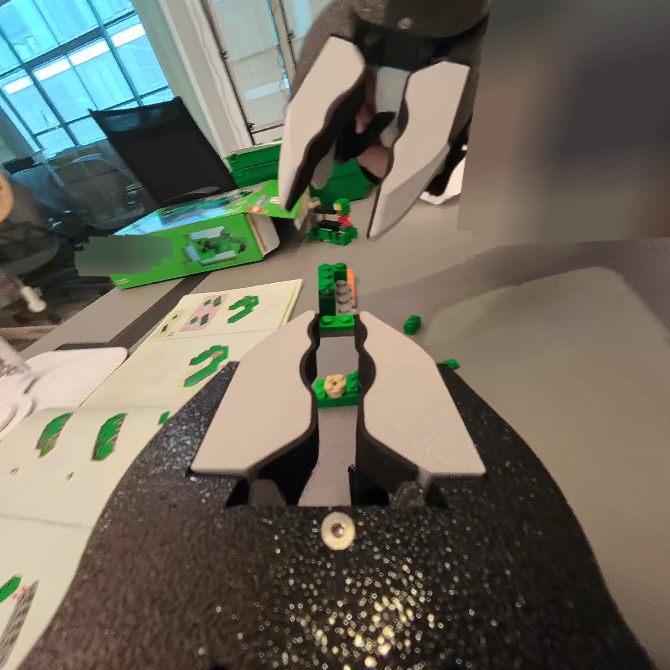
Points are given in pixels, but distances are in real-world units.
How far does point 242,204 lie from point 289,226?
0.136 metres

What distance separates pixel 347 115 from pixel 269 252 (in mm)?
335

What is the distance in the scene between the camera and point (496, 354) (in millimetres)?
210

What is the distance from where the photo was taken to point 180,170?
120.5cm

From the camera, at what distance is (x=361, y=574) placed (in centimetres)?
4.5

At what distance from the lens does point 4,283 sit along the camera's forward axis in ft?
7.608

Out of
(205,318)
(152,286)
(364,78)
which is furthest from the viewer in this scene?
(152,286)

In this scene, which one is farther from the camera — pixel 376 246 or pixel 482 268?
pixel 376 246

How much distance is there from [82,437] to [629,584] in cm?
30.5

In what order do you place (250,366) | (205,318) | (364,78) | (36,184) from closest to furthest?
1. (250,366)
2. (364,78)
3. (205,318)
4. (36,184)

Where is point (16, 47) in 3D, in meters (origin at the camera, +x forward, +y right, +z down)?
(3.595, -4.075, -3.682)

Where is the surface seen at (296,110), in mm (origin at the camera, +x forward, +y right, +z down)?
(147, -20, -118)

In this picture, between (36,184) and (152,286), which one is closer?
(152,286)

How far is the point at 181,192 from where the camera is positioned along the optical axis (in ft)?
3.884

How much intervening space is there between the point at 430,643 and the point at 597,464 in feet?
0.529

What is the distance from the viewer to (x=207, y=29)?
122.49 inches

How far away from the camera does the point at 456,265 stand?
318 mm

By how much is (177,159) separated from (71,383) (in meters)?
1.280

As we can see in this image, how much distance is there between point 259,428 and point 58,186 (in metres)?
4.079

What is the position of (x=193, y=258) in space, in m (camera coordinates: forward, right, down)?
(0.443, -0.223, -0.121)

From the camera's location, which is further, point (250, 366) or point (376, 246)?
point (376, 246)

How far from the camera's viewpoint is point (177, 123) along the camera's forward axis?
4.048 feet

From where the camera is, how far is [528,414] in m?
0.170
